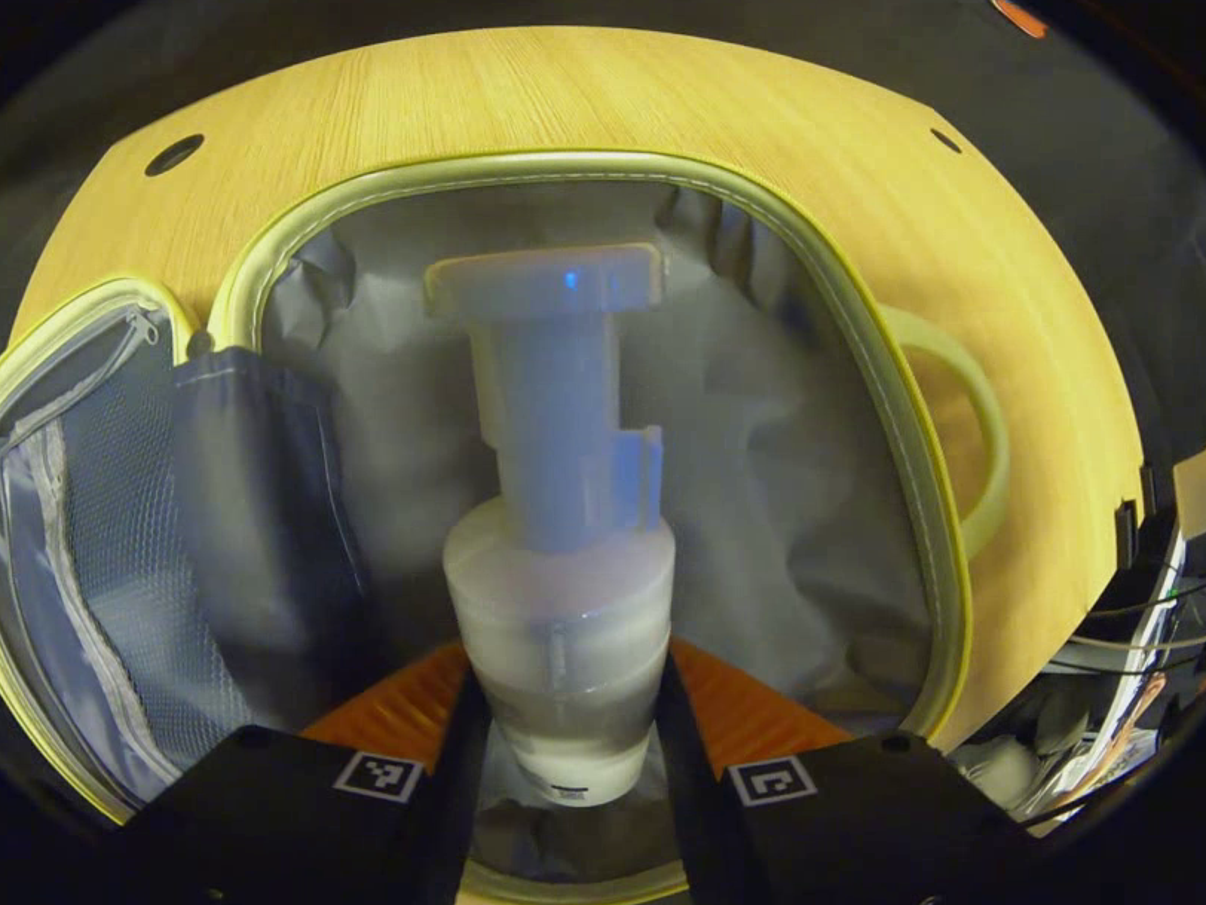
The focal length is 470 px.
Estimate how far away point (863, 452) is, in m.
0.169
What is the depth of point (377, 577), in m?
0.161
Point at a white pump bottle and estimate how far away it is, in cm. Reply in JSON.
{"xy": [560, 552], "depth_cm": 9.2}
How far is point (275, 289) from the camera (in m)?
0.139
